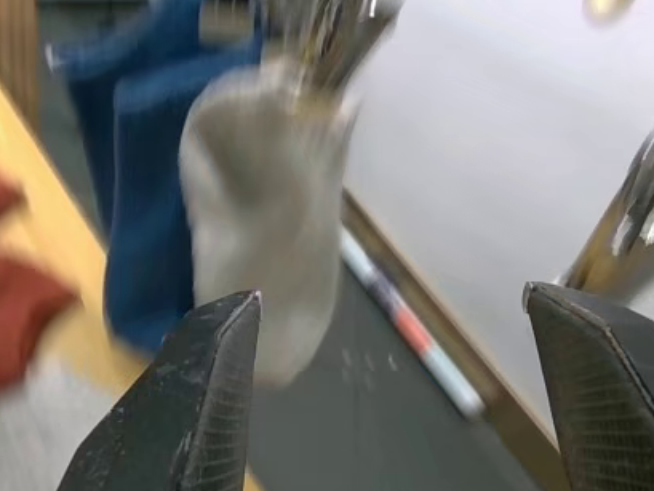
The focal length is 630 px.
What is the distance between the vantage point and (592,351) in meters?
0.078

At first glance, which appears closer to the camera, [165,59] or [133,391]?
[133,391]

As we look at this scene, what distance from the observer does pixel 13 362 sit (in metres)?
0.304

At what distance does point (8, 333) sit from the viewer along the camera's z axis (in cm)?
31.3

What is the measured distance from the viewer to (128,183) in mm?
269

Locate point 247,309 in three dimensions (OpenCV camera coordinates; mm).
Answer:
(-12, 10, 94)

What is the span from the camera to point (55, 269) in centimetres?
35.3

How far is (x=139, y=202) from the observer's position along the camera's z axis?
0.903ft

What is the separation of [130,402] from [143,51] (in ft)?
0.722

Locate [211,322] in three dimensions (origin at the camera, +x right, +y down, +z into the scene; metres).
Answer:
(-0.016, 0.010, 0.085)

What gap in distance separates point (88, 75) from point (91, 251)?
0.446 feet

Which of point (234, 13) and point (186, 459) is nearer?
point (186, 459)

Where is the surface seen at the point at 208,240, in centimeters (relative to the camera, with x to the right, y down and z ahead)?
(-4.8, -0.2, 25.7)

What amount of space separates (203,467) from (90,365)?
0.904 feet

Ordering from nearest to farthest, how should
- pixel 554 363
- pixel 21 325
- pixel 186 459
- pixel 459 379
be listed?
pixel 186 459 → pixel 554 363 → pixel 21 325 → pixel 459 379

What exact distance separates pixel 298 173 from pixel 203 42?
6.7 centimetres

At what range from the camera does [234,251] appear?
10.30 inches

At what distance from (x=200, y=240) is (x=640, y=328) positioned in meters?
0.203

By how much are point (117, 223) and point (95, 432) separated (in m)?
0.226

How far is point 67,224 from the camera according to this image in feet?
1.256

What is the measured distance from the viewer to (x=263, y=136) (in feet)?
0.780

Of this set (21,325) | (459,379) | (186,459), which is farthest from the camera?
(459,379)

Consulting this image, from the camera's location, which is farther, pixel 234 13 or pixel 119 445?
pixel 234 13
